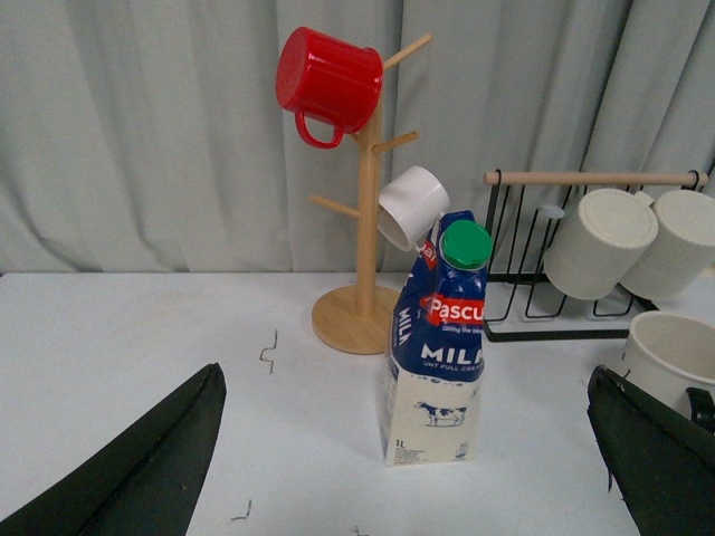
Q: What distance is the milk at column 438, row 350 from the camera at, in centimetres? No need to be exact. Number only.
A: 29
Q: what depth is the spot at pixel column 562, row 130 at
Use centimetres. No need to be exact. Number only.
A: 51
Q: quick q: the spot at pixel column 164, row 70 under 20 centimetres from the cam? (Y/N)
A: N
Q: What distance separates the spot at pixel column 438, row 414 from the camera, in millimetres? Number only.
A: 325
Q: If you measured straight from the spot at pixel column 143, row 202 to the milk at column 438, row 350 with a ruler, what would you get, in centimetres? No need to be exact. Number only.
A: 43
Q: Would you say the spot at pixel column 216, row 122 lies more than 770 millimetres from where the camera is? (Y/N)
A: N
